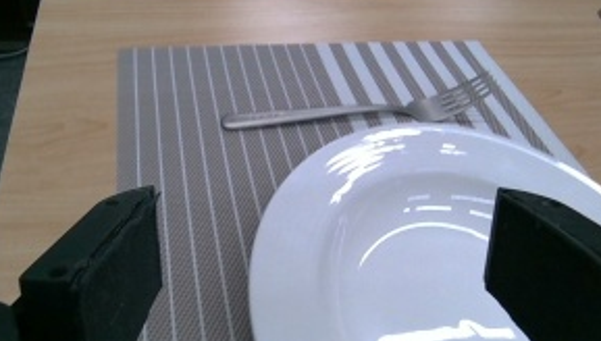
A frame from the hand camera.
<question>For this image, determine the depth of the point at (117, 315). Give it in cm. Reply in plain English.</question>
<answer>About 7.1 cm from the camera.</answer>
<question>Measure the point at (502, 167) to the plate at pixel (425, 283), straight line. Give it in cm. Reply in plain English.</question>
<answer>Estimated: 8.3 cm.</answer>
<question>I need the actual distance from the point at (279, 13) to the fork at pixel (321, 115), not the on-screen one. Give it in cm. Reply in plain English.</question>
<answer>I'd say 13.8 cm.</answer>
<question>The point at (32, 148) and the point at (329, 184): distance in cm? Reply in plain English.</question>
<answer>It comes to 17.7 cm.</answer>
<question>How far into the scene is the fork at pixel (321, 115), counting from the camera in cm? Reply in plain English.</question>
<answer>I'd say 30.6 cm.</answer>
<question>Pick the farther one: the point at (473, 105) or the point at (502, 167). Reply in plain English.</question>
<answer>That would be the point at (473, 105).</answer>
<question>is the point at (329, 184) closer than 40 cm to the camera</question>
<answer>yes</answer>
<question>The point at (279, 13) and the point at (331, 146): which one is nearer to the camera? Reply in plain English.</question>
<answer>The closer one is the point at (331, 146).</answer>
